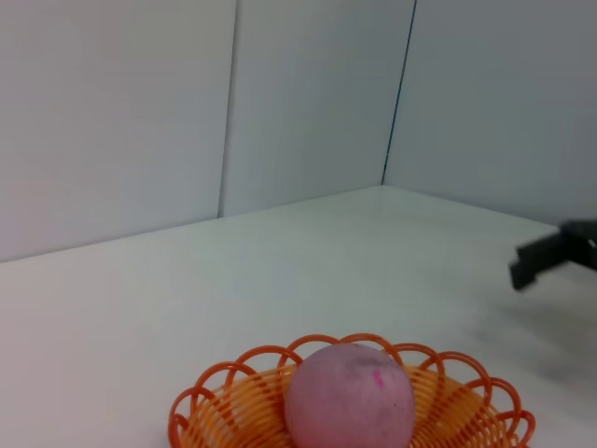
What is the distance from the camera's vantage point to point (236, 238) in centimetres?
58.5

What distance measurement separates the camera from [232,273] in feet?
1.619

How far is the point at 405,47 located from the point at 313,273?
49.1 centimetres

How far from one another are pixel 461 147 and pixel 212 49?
1.460 ft

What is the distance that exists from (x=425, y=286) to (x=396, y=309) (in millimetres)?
69

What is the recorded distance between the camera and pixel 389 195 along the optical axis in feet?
2.808

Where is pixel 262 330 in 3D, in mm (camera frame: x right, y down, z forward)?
(-21, 74, 401)

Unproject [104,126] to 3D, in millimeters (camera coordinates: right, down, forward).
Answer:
(-163, -87, 496)

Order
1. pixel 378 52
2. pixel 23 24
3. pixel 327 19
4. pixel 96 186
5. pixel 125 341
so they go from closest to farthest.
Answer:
pixel 125 341
pixel 23 24
pixel 96 186
pixel 327 19
pixel 378 52

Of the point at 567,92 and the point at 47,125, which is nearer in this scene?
the point at 47,125

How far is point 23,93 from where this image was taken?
1.427 ft

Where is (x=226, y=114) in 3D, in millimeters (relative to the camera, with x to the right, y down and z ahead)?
(-70, -120, 606)

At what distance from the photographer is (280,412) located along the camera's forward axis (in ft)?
0.939

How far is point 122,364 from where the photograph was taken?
34.2cm

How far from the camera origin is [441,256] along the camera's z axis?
0.609m

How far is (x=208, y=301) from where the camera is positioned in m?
0.437

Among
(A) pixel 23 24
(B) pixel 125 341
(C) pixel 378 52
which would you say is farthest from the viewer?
(C) pixel 378 52

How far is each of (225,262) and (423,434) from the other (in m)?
0.268

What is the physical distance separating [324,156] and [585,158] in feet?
1.154

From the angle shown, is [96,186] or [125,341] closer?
[125,341]

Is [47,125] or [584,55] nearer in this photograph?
[47,125]

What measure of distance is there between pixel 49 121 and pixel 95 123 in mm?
41

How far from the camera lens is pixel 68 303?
0.408 meters
